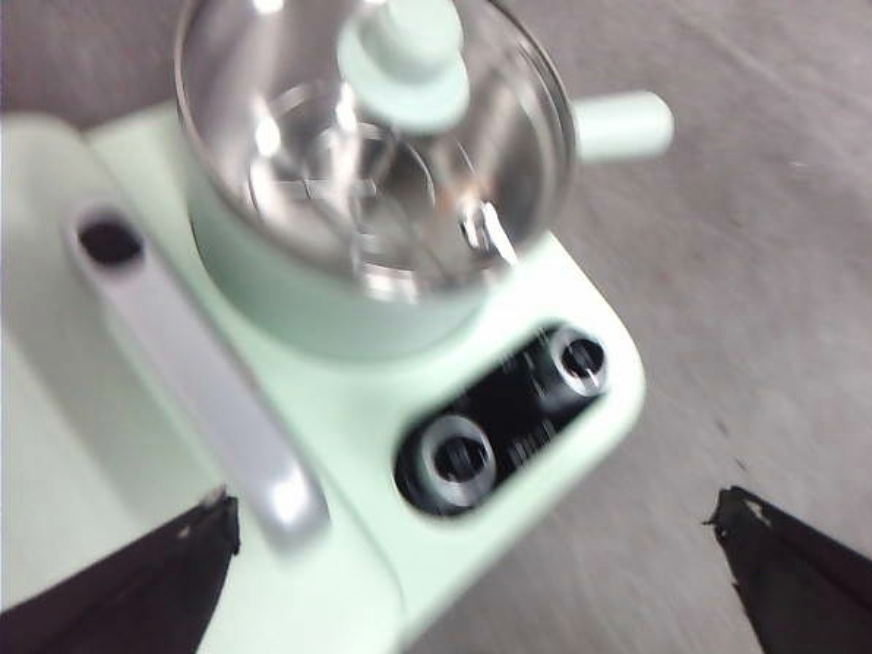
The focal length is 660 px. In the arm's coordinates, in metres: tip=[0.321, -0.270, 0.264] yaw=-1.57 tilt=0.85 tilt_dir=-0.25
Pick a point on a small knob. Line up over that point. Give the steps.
Small knob: at (406, 60)
Going straight down, the gripper lands at: (373, 597)
Offset right in the image: about -0.014 m (measured in the arm's xy plane; from this camera angle, the point appears right of the landing spot)
Offset up in the image: about 0.164 m
Image right, in the arm's axes = (cos(yaw), sin(yaw)) = (cos(-1.57), sin(-1.57)) = (0.001, -1.000)
Image up, in the arm's axes = (-sin(yaw), cos(yaw)) = (1.000, 0.001)
Move = offset right * image right + offset up * image up = -0.014 * (0.001, -1.000) + 0.164 * (1.000, 0.001) = (0.164, 0.014) m
New position = tip + move = (0.321, -0.270) + (0.164, 0.014) = (0.485, -0.256) m
Distance to move = sqrt(0.164^2 + 0.014^2) = 0.165 m
Lined up before the move (within 0.02 m)? 0.165 >= 0.02, so no
